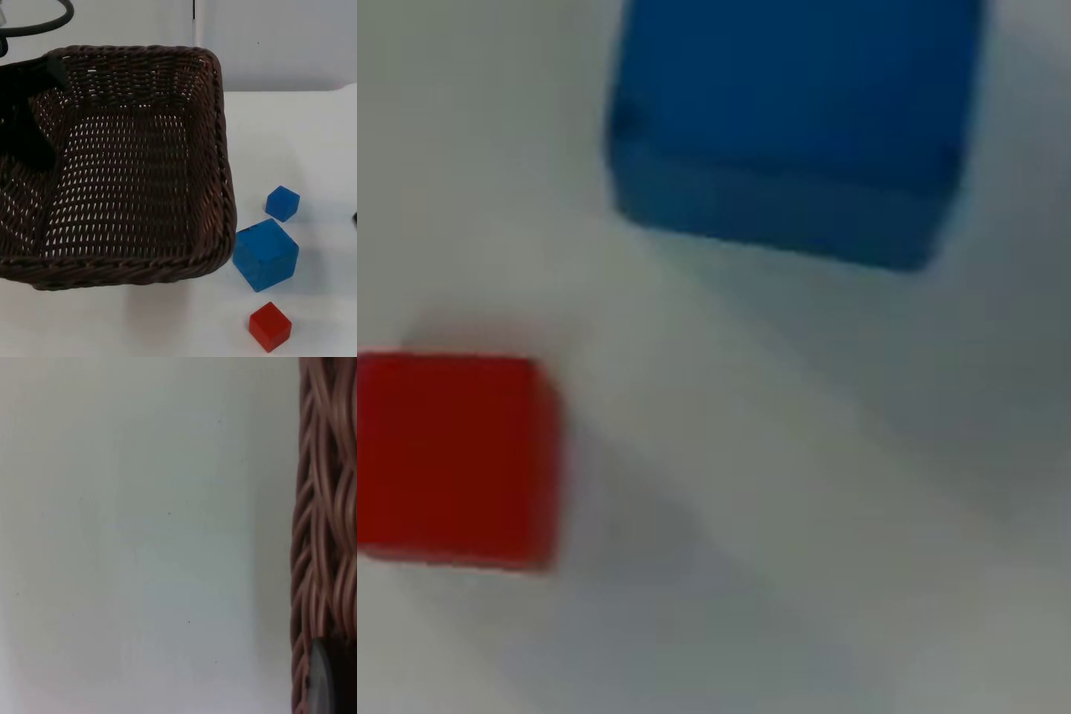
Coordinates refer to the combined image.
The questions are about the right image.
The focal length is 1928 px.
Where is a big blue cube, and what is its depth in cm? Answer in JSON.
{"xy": [805, 36], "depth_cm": 27.1}
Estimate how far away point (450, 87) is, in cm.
32.6
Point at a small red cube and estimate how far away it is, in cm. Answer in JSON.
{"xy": [450, 455], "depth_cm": 28.4}
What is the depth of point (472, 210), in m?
0.322
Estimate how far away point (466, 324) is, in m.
0.318
